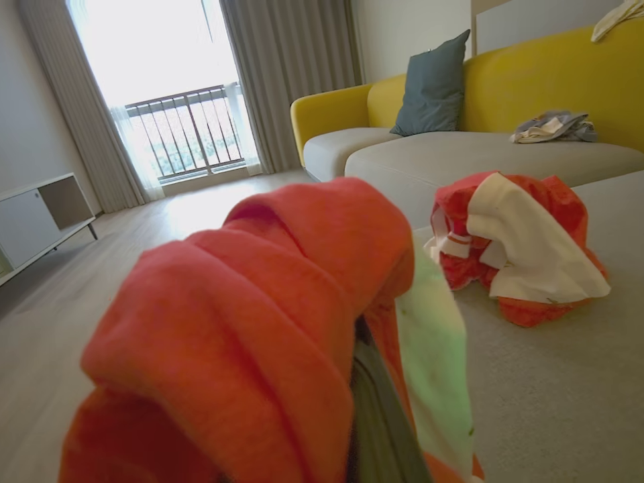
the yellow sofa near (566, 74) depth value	1.03 metres
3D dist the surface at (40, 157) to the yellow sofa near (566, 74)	3.36 metres
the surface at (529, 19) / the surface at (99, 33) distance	3.59 metres
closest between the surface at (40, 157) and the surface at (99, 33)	the surface at (40, 157)
